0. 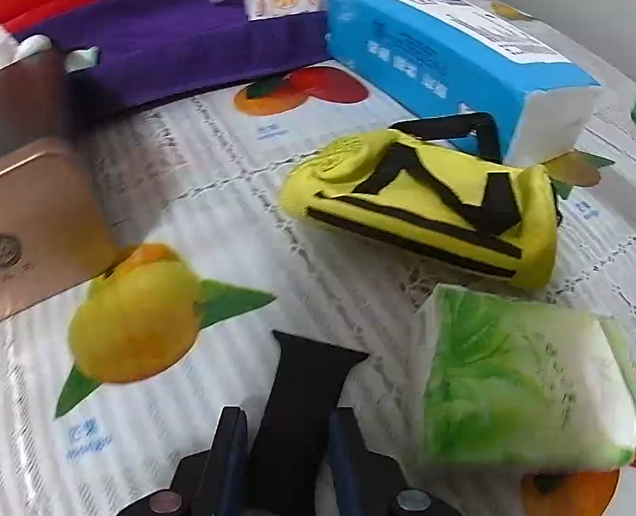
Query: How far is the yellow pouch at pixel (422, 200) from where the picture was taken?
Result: 6.0 inches.
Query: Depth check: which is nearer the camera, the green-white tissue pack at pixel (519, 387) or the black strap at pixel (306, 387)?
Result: The green-white tissue pack.
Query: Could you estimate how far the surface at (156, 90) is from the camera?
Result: 8.8 inches.
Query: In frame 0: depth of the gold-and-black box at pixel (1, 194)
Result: 4.3 inches.
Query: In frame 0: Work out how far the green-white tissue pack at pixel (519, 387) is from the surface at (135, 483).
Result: 4.5 inches.
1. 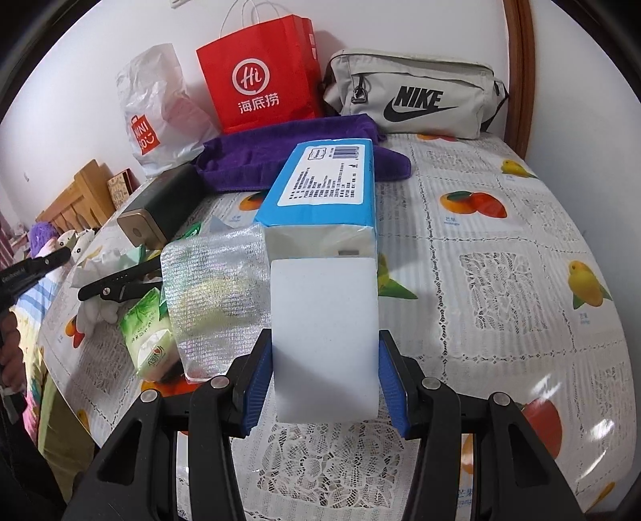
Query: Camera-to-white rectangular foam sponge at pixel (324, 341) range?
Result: 4.3 inches.
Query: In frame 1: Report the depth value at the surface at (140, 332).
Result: 6.2 inches.
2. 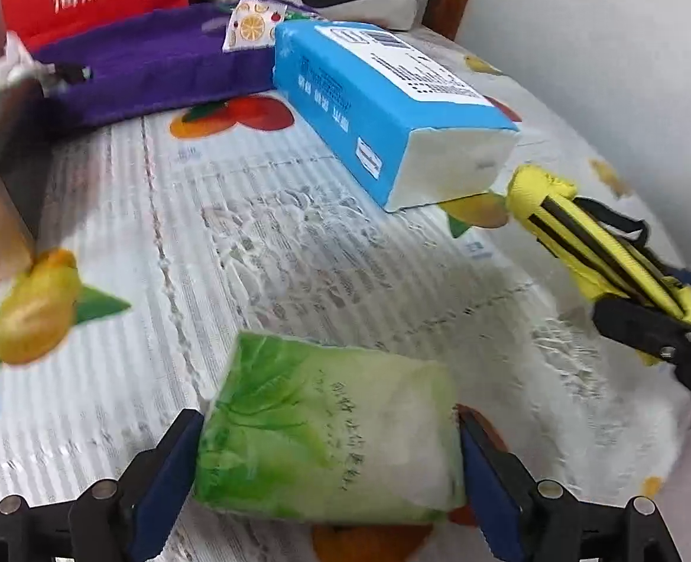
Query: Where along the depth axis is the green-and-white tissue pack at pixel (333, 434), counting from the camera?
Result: 3.6 inches.
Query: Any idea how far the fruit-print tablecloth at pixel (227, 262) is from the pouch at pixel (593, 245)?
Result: 6.0 inches.
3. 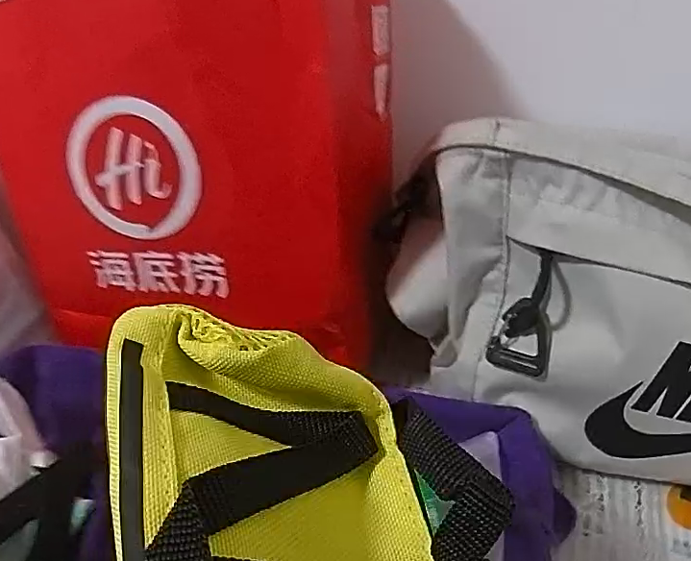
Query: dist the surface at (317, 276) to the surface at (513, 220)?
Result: 4.2 inches.
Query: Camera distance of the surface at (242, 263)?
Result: 12.6 inches.
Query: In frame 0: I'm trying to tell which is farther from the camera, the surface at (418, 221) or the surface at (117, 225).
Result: The surface at (117, 225).
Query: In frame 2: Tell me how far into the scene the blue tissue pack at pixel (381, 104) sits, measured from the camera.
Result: 6.1 inches.
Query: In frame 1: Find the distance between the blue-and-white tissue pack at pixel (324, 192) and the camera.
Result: 7.1 inches.
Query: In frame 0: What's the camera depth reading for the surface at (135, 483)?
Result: 4.1 inches.
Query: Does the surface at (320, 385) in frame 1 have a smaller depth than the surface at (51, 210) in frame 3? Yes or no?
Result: Yes.
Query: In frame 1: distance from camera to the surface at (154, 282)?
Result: 8.6 inches.
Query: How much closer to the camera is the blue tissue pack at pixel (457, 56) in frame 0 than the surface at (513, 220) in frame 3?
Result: 4.2 inches.
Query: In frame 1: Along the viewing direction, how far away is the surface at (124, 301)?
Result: 8.6 inches.
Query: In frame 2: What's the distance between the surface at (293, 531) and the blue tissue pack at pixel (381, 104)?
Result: 7.0 inches.
